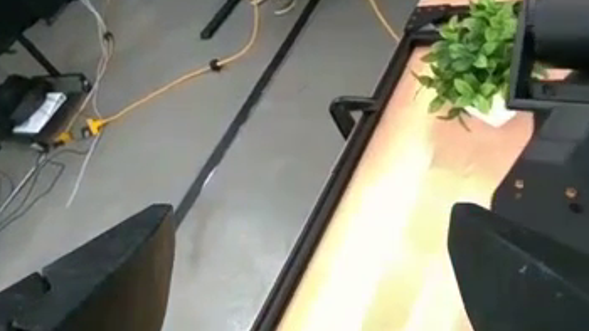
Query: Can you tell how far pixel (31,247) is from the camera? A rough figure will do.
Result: 2.6 meters.
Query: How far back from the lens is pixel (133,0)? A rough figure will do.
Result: 4.2 meters.
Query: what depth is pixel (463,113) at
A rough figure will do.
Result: 0.7 meters.
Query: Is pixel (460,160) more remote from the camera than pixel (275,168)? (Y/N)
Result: N.
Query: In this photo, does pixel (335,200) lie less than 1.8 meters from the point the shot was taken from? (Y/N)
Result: Y.
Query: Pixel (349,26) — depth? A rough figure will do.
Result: 2.7 meters.
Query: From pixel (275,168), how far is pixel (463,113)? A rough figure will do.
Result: 1.6 meters.
